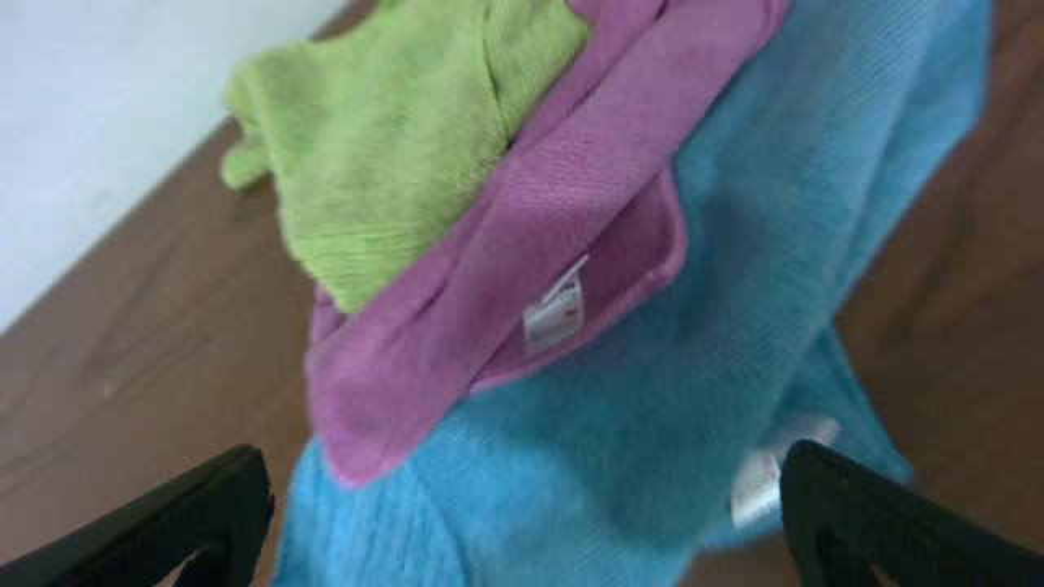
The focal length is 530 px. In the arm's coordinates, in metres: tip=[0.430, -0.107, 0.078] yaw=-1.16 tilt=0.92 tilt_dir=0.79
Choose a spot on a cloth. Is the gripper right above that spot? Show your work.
Cloth: pixel (382, 111)
Spot straight below the gripper: (623, 499)
Error right in the picture: about -0.083 m
Error up in the picture: about 0.151 m
Picture right, in the arm's axes = (cos(yaw), sin(yaw)) = (cos(-1.16), sin(-1.16)) = (0.399, -0.917)
Picture up, in the arm's axes = (-sin(yaw), cos(yaw)) = (0.917, 0.399)
Move = error right * picture right + error up * picture up = -0.083 * (0.399, -0.917) + 0.151 * (0.917, 0.399) = (0.105, 0.136) m
New position = tip + move = (0.430, -0.107) + (0.105, 0.136) = (0.535, 0.029) m
Distance to move = sqrt(0.105^2 + 0.136^2) = 0.172 m
Lined up (within 0.02 m)? 0.172 >= 0.02, so no
